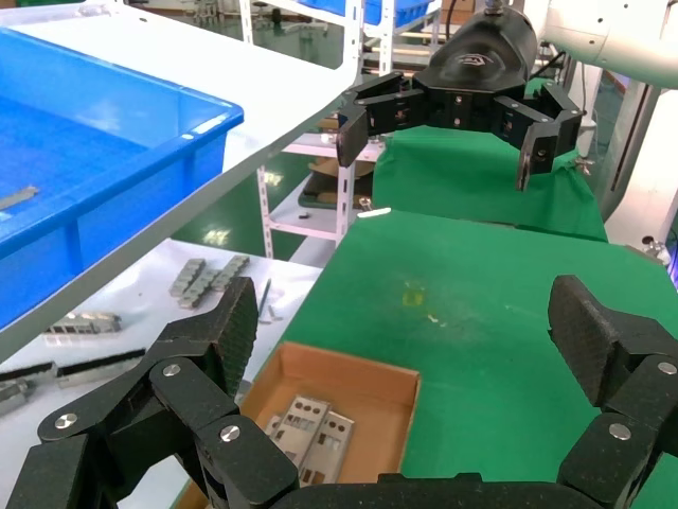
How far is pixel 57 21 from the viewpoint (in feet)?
2.47

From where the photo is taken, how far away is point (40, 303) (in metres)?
0.29

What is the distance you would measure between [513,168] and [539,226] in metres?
0.20

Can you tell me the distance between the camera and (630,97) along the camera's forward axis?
5.420 ft

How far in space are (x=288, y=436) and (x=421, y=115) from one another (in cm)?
36.5

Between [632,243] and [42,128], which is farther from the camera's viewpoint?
[632,243]

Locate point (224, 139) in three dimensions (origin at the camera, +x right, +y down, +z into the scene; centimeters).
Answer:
(-10.5, -10.6, 43.3)

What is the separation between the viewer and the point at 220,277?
3.063 ft

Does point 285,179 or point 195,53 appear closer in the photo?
point 195,53

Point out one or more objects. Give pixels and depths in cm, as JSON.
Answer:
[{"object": "box", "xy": [387, 407], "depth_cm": 56.1}]

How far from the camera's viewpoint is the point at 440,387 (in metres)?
0.59

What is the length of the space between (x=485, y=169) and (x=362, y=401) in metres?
1.01

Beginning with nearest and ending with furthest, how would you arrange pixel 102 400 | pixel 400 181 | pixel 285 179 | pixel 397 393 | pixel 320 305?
pixel 102 400 → pixel 397 393 → pixel 320 305 → pixel 400 181 → pixel 285 179

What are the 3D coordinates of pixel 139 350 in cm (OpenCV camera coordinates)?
(-31.8, 15.4, 75.6)

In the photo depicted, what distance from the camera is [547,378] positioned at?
60.4 centimetres

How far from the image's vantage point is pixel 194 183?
413 mm

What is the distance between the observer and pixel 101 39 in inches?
28.88

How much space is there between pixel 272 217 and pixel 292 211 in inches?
3.71
